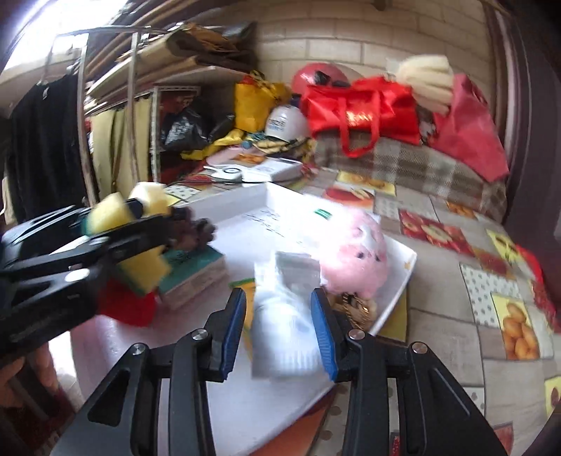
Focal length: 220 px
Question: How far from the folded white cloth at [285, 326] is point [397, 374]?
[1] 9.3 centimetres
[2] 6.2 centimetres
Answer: 2

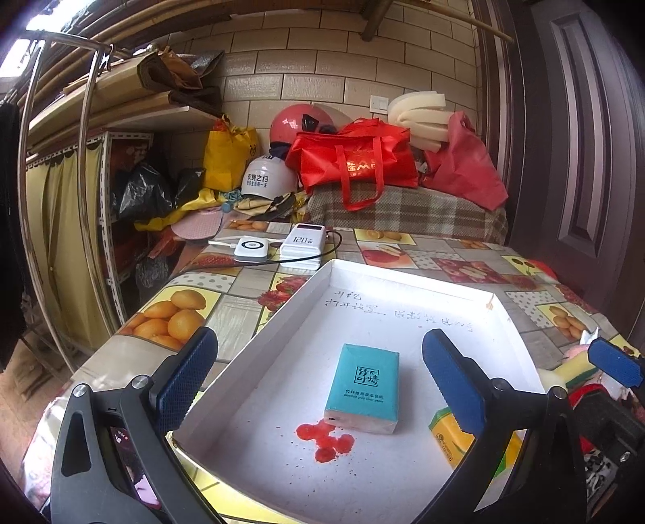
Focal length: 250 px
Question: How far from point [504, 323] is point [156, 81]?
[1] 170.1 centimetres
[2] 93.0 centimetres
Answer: 2

